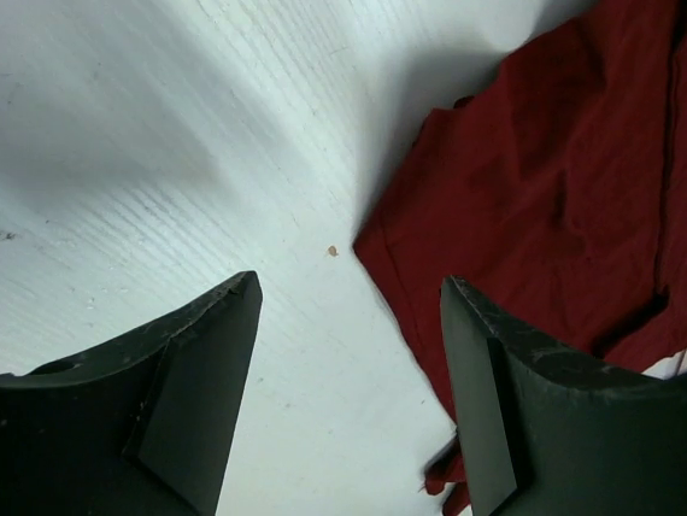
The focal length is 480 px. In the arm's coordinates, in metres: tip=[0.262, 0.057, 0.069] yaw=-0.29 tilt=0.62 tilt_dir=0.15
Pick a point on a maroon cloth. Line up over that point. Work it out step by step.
Maroon cloth: pixel (583, 189)
Where the gripper would land: (277, 205)
Error right in the picture ≈ 0.191 m
Error up in the picture ≈ -0.050 m, ignoring height (the point only appears above the landing spot because of the viewpoint)
Picture right, in the arm's axes = (cos(yaw), sin(yaw)) = (cos(-0.29), sin(-0.29)) = (0.958, -0.286)
Picture up, in the arm's axes = (-sin(yaw), cos(yaw)) = (0.286, 0.958)
Move = error right × picture right + error up × picture up = 0.191 × (0.958, -0.286) + (-0.050) × (0.286, 0.958) = (0.169, -0.103) m
Goal = tip + move = (0.262, 0.057) + (0.169, -0.103) = (0.431, -0.046) m
Distance to move = √(0.169² + (-0.103)²) = 0.198 m
Lined up before the move (within 0.02 m)? 0.198 ≥ 0.02, so no
